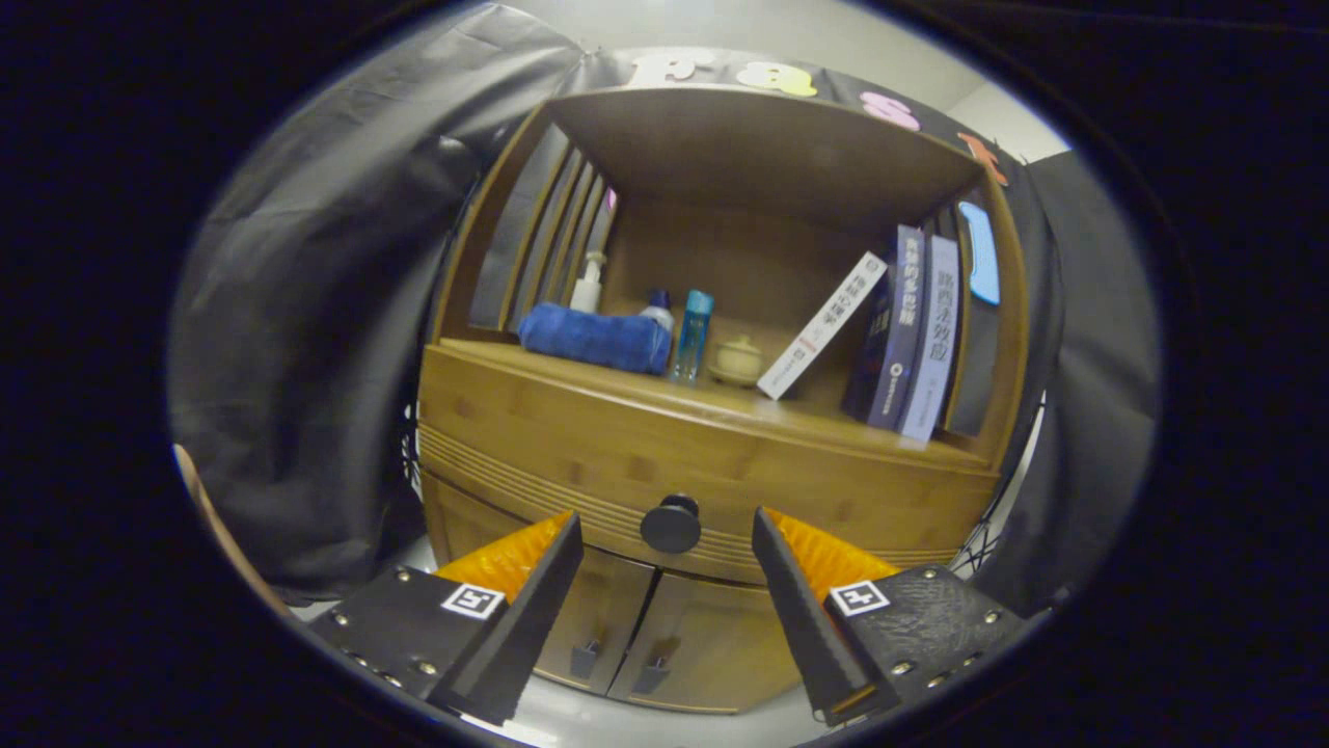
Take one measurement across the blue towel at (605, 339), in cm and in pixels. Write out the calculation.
Actual size ≈ 16.7 cm
Endpoints: (519, 328), (669, 348)
Apparent size = √((669 − 519)² + (348 − 328)²) = 151 px
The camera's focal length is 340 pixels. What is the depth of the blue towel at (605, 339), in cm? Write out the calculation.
Distance from the camera = focal length × actual size / apparent size = 340 × 16.7 / 151 = 37.6 cm
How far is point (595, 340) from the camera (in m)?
0.348
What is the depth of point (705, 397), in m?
0.290
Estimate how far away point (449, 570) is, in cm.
7.8
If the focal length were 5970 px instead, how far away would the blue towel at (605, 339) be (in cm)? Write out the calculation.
Distance from the camera = focal length × actual size / apparent size = 5970 × 16.7 / 151 = 660.3 cm
